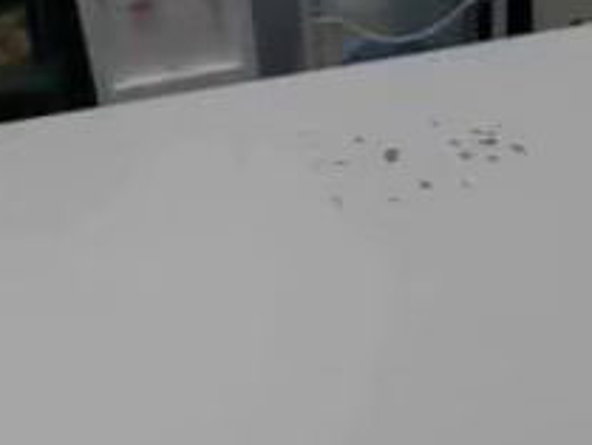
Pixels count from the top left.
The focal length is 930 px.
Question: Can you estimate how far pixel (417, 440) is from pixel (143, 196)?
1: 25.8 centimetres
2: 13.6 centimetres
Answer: 1

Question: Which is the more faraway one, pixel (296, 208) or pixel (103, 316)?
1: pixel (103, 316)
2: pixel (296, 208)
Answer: 2

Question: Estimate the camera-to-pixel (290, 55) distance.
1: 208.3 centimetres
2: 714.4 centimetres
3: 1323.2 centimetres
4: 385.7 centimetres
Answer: 1

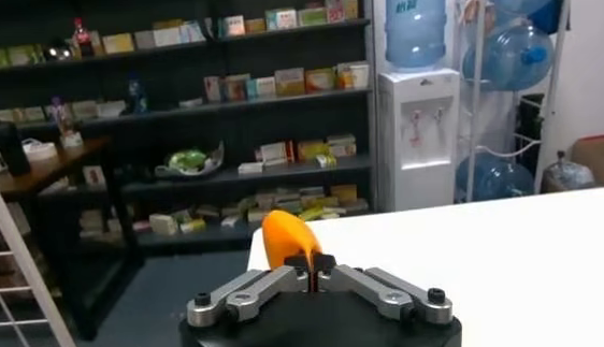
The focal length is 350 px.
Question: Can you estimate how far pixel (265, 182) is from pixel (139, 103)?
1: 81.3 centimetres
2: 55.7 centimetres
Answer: 1

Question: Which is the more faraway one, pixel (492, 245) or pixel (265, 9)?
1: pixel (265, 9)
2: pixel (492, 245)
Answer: 1

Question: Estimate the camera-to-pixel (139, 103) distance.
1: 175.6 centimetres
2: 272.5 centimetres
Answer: 1

